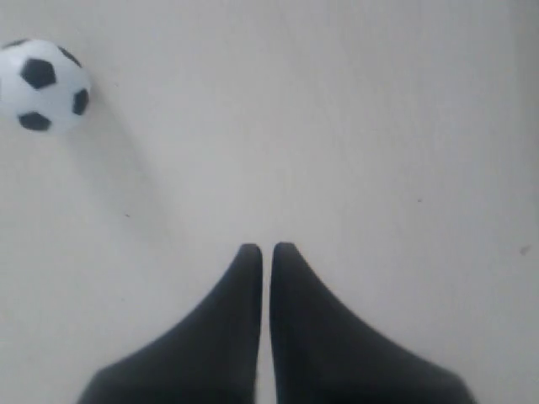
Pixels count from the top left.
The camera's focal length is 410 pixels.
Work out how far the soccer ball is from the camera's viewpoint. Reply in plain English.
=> From the viewpoint of this photo, the soccer ball is 5.7 in away.
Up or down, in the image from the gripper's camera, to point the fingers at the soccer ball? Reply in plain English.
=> For the jaws to point directly at the soccer ball, the camera frame direction is up.
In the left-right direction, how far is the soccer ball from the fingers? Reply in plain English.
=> Centering the tool tip on the soccer ball calls for a sideways translation of 3.1 in left.
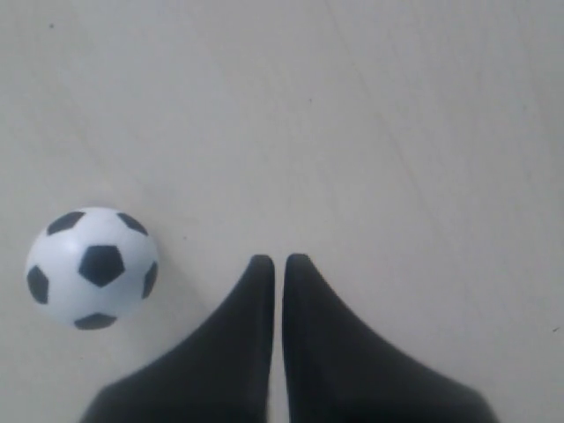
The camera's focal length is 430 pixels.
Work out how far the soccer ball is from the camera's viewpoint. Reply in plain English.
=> From the viewpoint of this photo, the soccer ball is 4.4 in away.
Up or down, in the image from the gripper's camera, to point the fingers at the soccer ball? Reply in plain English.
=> For the jaws to point directly at the soccer ball, the camera frame direction is up.
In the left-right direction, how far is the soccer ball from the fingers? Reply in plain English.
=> Centering the tool tip on the soccer ball calls for a sideways translation of 2.0 in left.
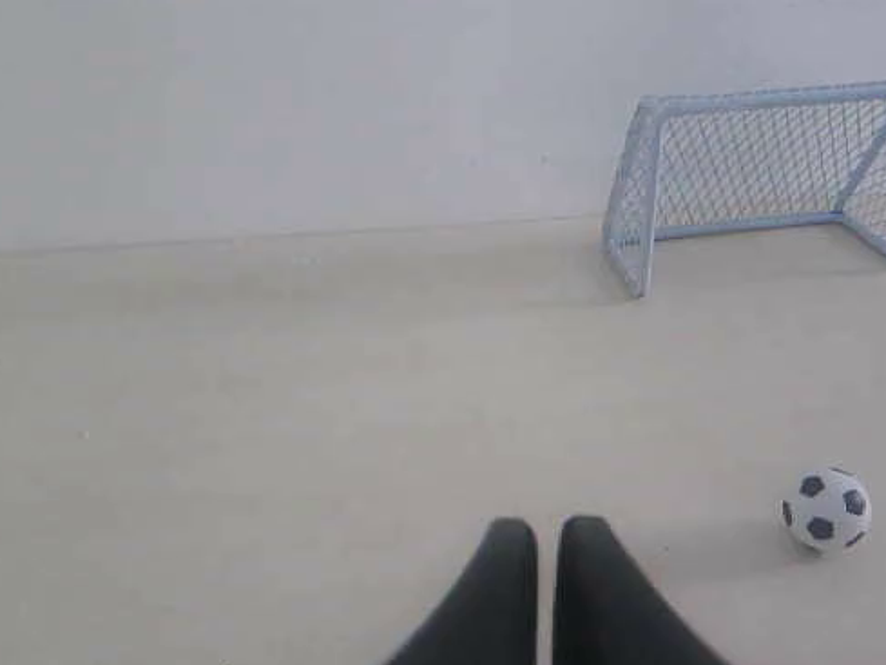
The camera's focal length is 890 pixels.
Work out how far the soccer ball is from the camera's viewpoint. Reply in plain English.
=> From the viewpoint of this photo, the soccer ball is 14.3 in away.
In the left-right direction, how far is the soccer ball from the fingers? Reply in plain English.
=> Centering the tool tip on the soccer ball calls for a sideways translation of 4.4 in right.
